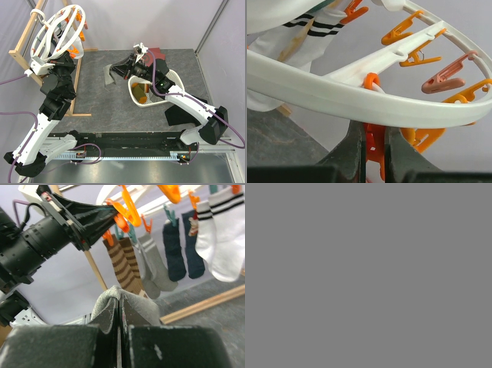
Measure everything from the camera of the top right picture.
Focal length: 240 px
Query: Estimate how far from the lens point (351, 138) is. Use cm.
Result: 10.6cm
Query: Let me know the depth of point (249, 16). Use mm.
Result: 140mm
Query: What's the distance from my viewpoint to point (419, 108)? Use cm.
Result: 11.4cm
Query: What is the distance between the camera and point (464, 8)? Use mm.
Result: 568mm
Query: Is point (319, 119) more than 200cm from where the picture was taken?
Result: no
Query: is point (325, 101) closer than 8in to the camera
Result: yes
